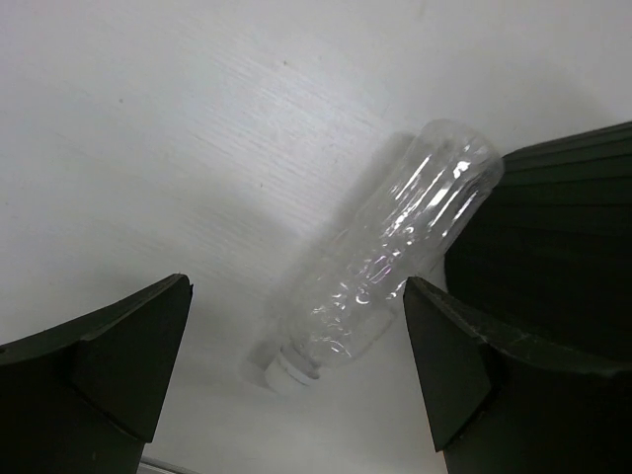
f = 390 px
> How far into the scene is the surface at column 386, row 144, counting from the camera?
That's 291 millimeters.
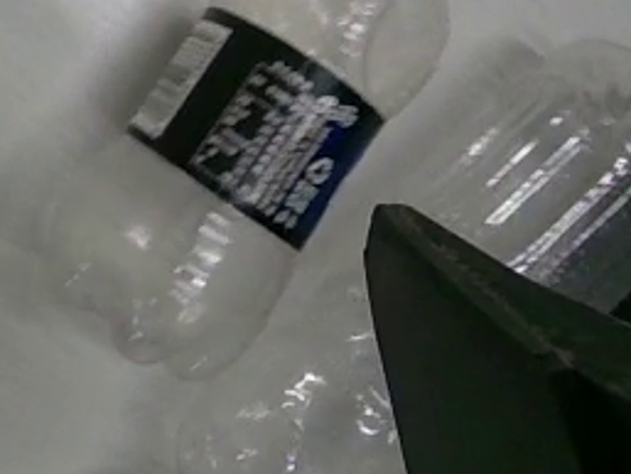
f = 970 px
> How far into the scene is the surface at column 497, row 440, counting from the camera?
That's 104 millimeters.
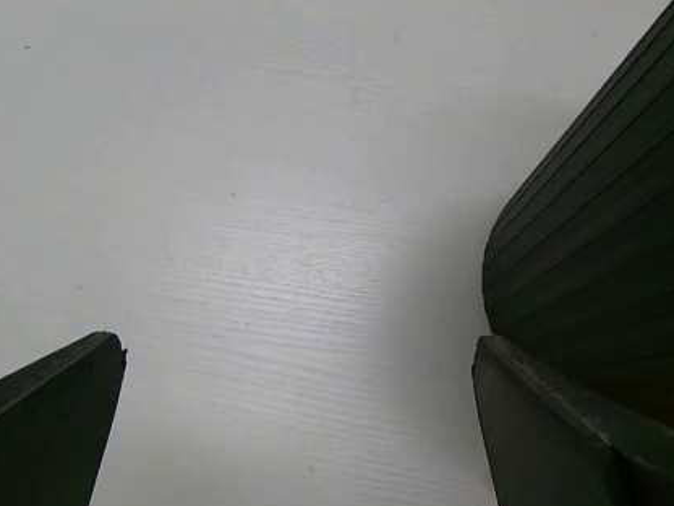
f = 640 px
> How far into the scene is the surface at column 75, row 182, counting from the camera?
That's 401 millimeters.
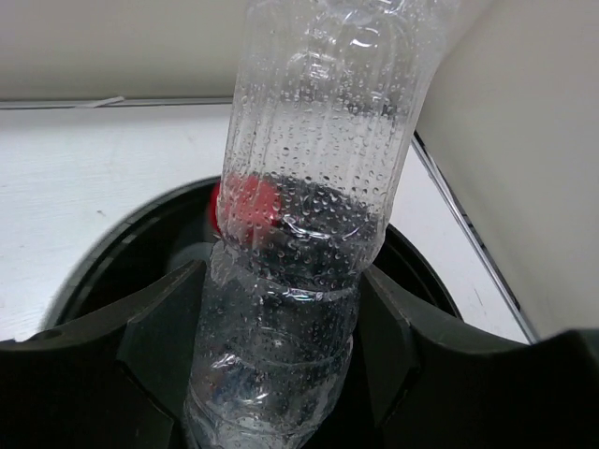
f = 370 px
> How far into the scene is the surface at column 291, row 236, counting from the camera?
That's 130 millimeters.
